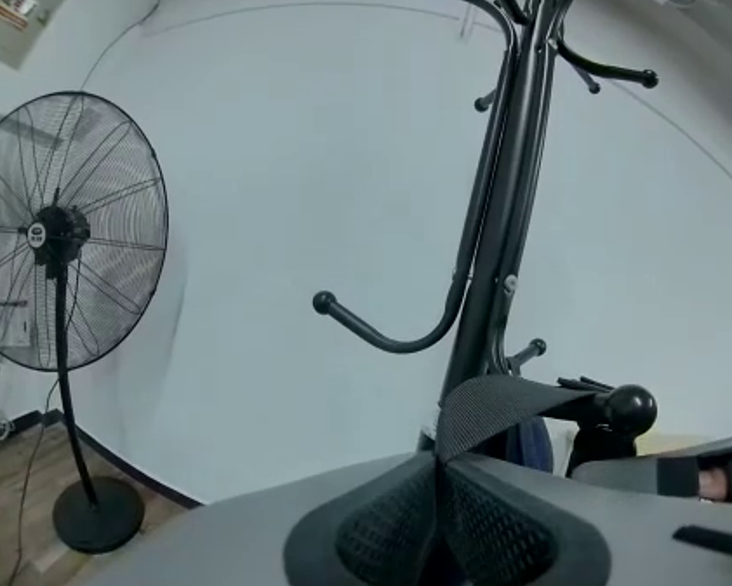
Relative to the camera, the point at [254, 313] sits at a depth of 838 millimetres.
As far as I can tell, the point at [322, 346] is 808 millimetres from the camera.
As far as I can tell, the point at [299, 432] is 819 millimetres from the camera.
A string stretched from the point at [473, 322] to the point at [322, 346] would measure 673 millimetres.
Measured from the camera, the point at [473, 322] is 186 millimetres away.
